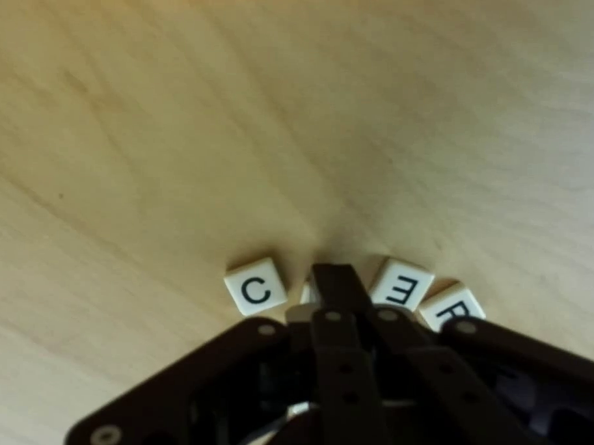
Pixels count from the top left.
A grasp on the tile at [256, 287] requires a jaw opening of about 1.9 cm.
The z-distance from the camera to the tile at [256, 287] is 17.2 cm.
